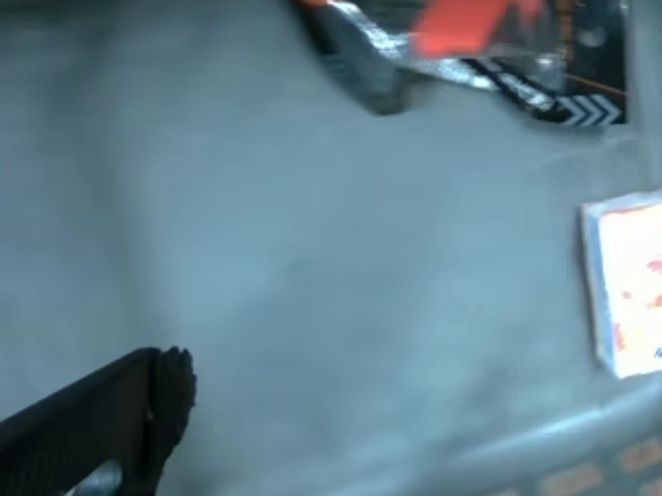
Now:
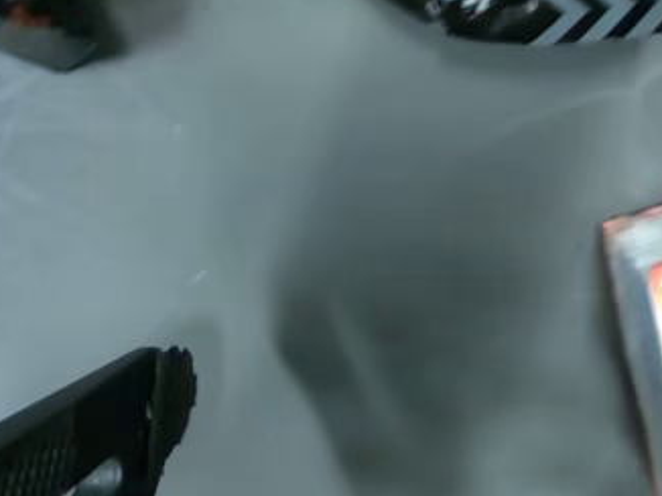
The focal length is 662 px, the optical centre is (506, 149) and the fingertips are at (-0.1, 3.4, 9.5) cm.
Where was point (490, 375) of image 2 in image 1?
[526, 272]
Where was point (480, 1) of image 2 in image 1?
[546, 106]
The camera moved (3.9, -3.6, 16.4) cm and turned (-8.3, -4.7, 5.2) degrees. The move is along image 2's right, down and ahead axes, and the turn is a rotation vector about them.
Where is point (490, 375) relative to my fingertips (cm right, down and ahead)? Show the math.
In image 1: (526, 272)
Lens distortion: small
Without the rotation = (526, 272) rotated by (8.3, 4.7, -5.2) degrees = (587, 171)
Shift in y = 171 - 375 = -204 px
Pixels from centre = 171 - 149 = 22 px
Depth = (focal length * move down - pixels from centre * move ahead) / shift = (662 * (-3.6) - 22 * 16.4) / (-204) = (-2383.2 - 360.8) / (-204) = -2744 / (-204) = 13.5 cm
Right of the camera = (x - centre x) * depth / focal length = (490 - 506) * 13.5 / 662 = -0.3 cm
Down from the camera = (y - centre y) * depth / focal length = (375 - 149) * 13.5 / 662 = 4.6 cm
From the fingertips = (right, down, depth) - fingertips = (-0.3, 4.6, 13.5) - (-0.1, 3.4, 9.5) = (-0.2, 1.2, 4.0) cm
Would closing now pinch that exact spot? no
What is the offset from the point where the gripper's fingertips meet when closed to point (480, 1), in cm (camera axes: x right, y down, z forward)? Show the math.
In image 1: (546, 106)
Lens distortion: small
Without the rotation = (546, 106) rotated by (8.3, 4.7, -5.2) degrees = (594, 1)
Shift in x = 594 - 480 = 114 px
Pixels from centre = 594 - 506 = 88 px
Depth = (focal length * move right - pixels from centre * move ahead) / shift = (662 * 3.9 - 88 * 16.4) / 114 = (2581.8 - 1443.2) / 114 = 1138.6 / 114 = 10.0 cm
Right of the camera = (x - centre x) * depth / focal length = (480 - 506) * 10.0 / 662 = -0.4 cm
Down from the camera = (y - centre y) * depth / focal length = (1 - 149) * 10.0 / 662 = -2.2 cm
From the fingertips = (right, down, depth) - fingertips = (-0.4, -2.2, 10.0) - (-0.1, 3.4, 9.5) = (-0.3, -5.6, 0.5) cm
Would closing now pinch that exact spot? no
